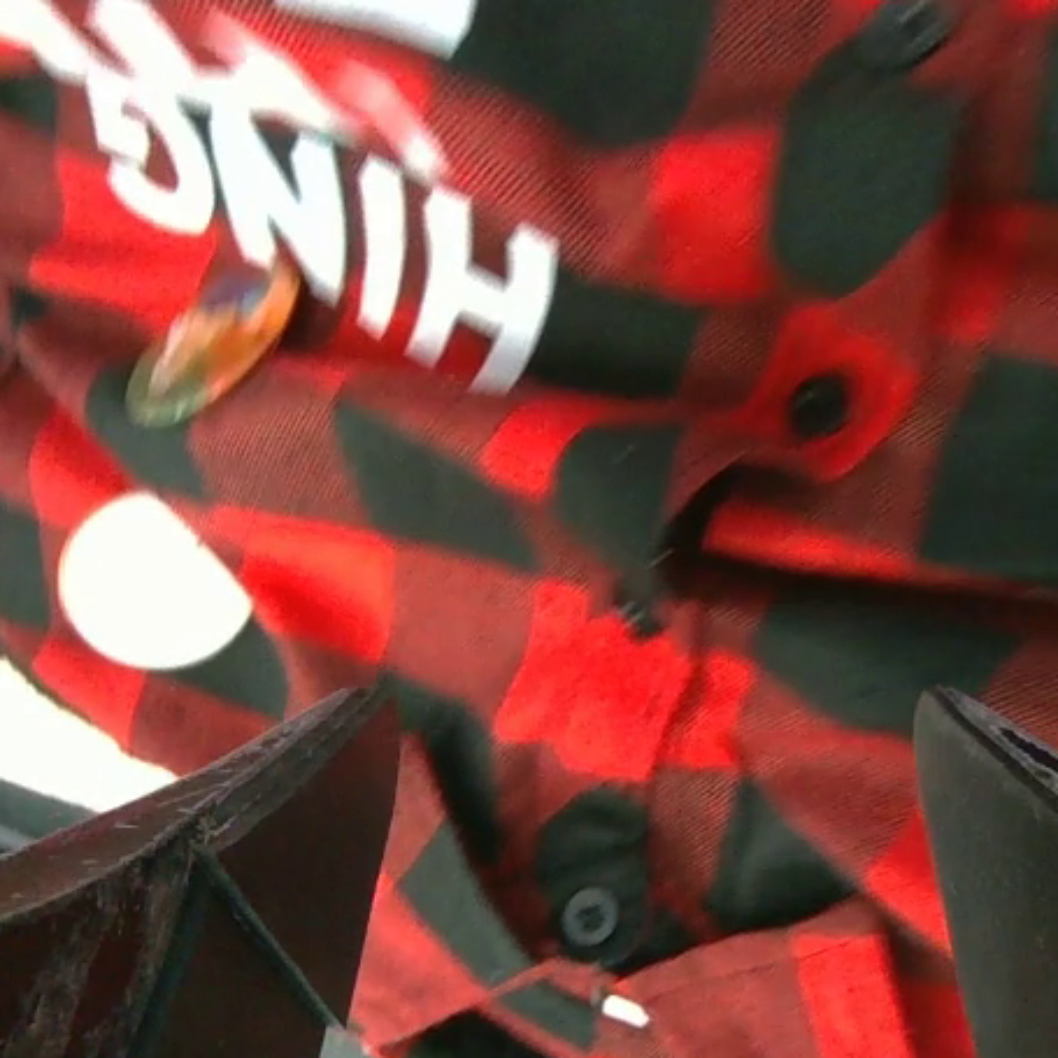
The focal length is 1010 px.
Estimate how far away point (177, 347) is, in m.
0.211
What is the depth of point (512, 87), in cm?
17.1
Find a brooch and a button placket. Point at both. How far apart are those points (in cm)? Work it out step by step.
Brooch: pixel (215, 340), depth ~ 20.7 cm
Button placket: pixel (821, 398), depth ~ 16.8 cm
Difference across the image ~ 12.1 cm
Depth difference = 20.7 - 16.8 = 3.9 cm
Distance = sqrt(difference across the image**2 + depth difference**2) = sqrt(12.1**2 + 3.9**2) = 12.7 cm
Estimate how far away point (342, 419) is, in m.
0.199
